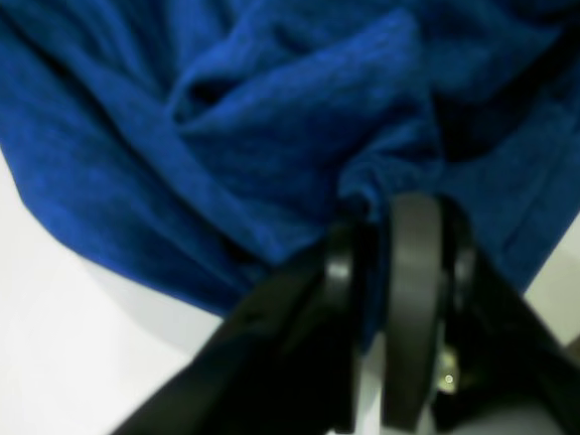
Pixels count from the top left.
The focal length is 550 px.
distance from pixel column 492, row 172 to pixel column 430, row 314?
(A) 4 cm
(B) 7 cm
(B)
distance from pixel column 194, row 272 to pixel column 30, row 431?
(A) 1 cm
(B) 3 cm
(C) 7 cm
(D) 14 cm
(C)
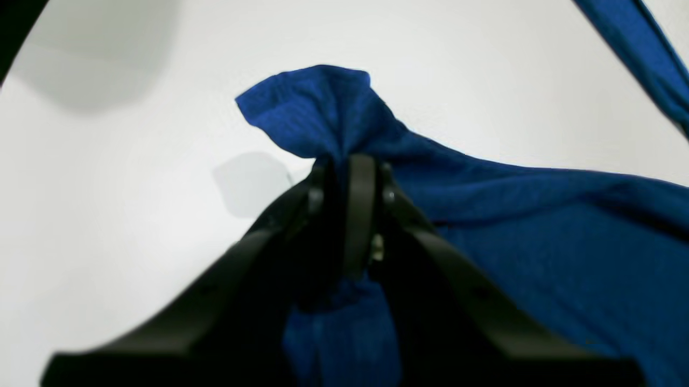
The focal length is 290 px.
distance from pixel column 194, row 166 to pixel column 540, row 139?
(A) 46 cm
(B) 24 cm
(B)
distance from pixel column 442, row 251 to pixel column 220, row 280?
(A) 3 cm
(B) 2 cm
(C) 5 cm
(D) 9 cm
(C)
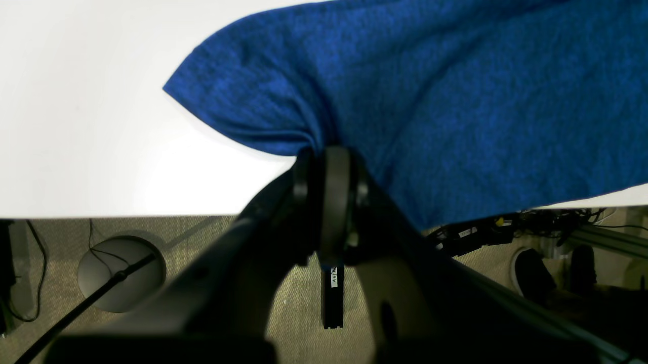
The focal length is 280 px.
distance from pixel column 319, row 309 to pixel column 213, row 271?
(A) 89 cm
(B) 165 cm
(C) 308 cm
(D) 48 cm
(A)
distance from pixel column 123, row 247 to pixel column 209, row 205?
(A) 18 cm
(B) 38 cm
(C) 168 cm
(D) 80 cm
(D)
